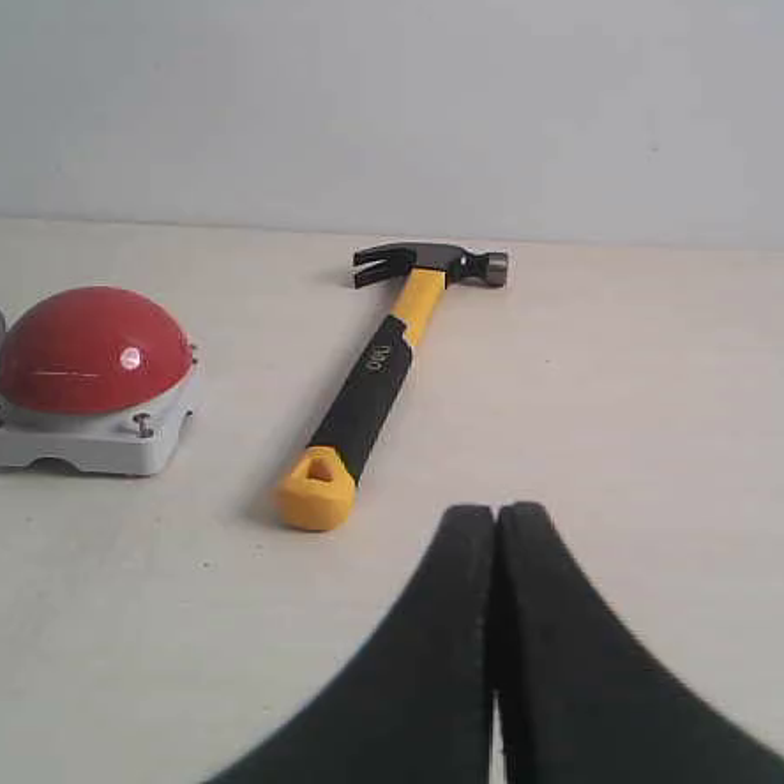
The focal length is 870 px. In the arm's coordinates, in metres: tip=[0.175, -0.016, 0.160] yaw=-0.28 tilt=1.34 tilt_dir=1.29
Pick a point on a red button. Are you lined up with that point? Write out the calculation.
Red button: pixel (92, 378)
Where the gripper would land if lowered straight down: below the picture
Offset right in the picture ≈ -0.166 m
Offset up in the picture ≈ 0.224 m
Picture right, in the arm's axes = (cos(yaw), sin(yaw)) = (cos(-0.28), sin(-0.28)) = (0.961, -0.276)
Picture up, in the arm's axes = (-sin(yaw), cos(yaw)) = (0.276, 0.961)
Move = offset right · picture right + offset up · picture up = -0.166 · (0.961, -0.276) + 0.224 · (0.276, 0.961) = (-0.098, 0.261) m
Target = tip + move = (0.175, -0.016) + (-0.098, 0.261) = (0.077, 0.245) m
Length of the move = √((-0.098)² + 0.261²) = 0.279 m
Lined up (within 0.02 m)? 0.279 ≥ 0.02, so no
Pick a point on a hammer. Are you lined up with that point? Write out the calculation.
Hammer: pixel (375, 389)
Where the gripper would land if lowered straight down: below the picture
Offset right in the picture ≈ -0.049 m
Offset up in the picture ≈ 0.270 m
Picture right, in the arm's axes = (cos(yaw), sin(yaw)) = (cos(-0.28), sin(-0.28)) = (0.961, -0.276)
Picture up, in the arm's axes = (-sin(yaw), cos(yaw)) = (0.276, 0.961)
Move = offset right · picture right + offset up · picture up = -0.049 · (0.961, -0.276) + 0.270 · (0.276, 0.961) = (0.027, 0.273) m
Target = tip + move = (0.175, -0.016) + (0.027, 0.273) = (0.202, 0.257) m
Length of the move = √(0.027² + 0.273²) = 0.274 m
Lined up (within 0.02 m)? 0.274 ≥ 0.02, so no
